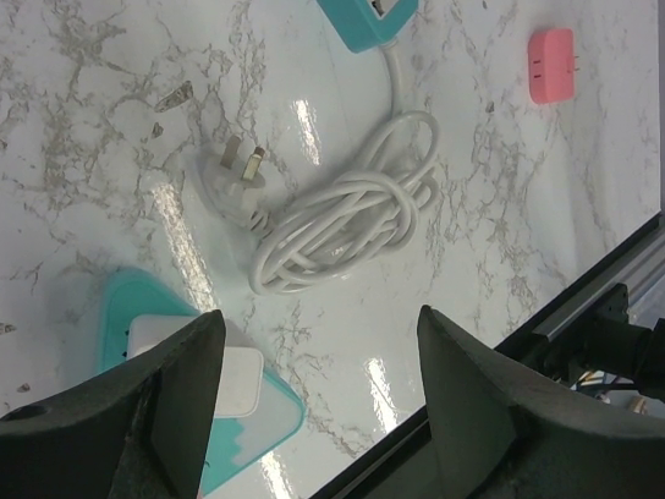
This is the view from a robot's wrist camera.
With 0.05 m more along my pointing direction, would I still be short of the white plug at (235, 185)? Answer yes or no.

Yes

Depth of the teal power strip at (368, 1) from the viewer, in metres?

~0.295 m

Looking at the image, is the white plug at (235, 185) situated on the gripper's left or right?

Left

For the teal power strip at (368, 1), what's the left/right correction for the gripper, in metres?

Right by 0.029 m

